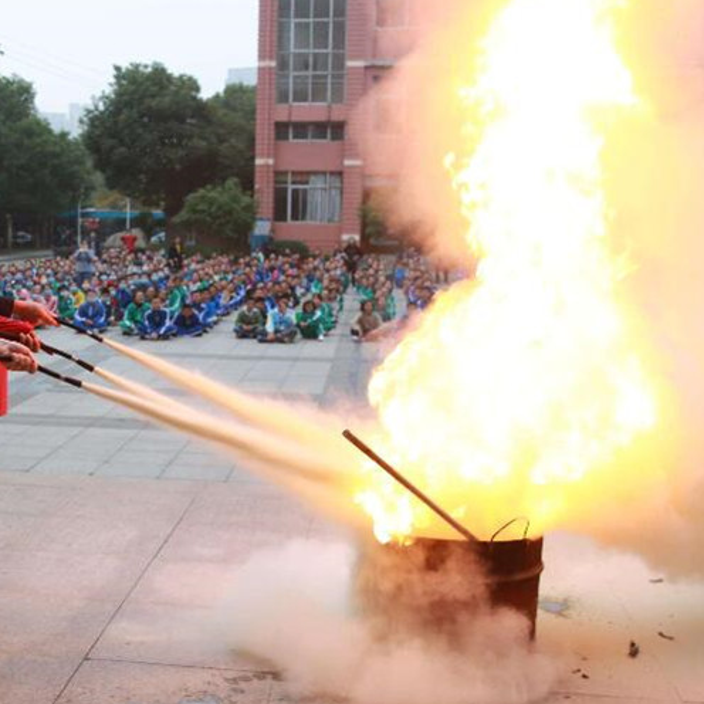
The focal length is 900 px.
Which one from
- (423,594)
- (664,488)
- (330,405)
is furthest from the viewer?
(330,405)

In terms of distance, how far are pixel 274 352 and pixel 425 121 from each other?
33.0 feet

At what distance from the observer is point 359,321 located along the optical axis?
660 inches

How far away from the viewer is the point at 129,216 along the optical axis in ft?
163

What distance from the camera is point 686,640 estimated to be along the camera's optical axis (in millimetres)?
4675

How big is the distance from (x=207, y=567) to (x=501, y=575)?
2.15 meters

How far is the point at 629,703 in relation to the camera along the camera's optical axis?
4035 mm

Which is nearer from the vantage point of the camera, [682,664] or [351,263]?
[682,664]

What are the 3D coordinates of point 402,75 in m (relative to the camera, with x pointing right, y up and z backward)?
(0.32, 1.76, -5.80)

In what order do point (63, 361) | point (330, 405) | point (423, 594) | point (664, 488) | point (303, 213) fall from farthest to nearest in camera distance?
1. point (303, 213)
2. point (63, 361)
3. point (330, 405)
4. point (664, 488)
5. point (423, 594)

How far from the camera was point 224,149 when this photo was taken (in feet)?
141

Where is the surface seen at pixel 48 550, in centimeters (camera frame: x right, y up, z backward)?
(-191, -125, -565)

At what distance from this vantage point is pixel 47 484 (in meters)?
7.05

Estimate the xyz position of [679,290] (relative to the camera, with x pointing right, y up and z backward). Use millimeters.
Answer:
(2036, 384, -5675)

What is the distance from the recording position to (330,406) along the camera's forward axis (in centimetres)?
1088

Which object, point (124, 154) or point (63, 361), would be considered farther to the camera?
point (124, 154)

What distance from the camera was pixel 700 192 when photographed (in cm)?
553

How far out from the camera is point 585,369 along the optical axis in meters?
4.46

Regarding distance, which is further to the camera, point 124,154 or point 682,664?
point 124,154

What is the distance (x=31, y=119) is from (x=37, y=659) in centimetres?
4296

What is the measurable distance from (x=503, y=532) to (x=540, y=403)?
64cm

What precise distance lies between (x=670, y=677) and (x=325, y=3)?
13253 millimetres

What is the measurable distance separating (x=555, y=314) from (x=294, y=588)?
1.97m
